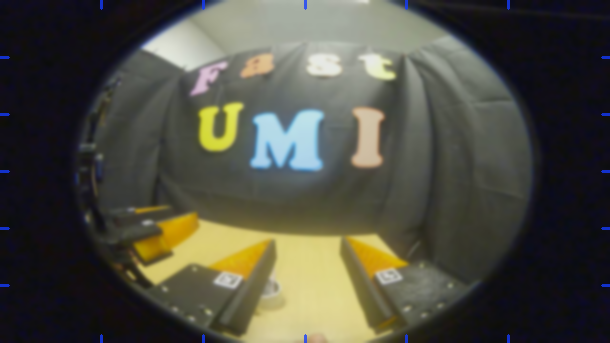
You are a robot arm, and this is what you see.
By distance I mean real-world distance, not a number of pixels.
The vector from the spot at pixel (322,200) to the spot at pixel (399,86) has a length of 33 inches.
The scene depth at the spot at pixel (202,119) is 29 inches.
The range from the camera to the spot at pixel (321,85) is 25 inches.
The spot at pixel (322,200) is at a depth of 27 inches.
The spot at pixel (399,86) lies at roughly 23 inches from the camera.
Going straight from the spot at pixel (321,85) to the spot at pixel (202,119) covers 29 inches.
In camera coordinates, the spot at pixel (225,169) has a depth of 29 inches.
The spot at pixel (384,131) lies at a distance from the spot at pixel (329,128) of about 10 inches.
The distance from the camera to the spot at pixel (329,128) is 26 inches.
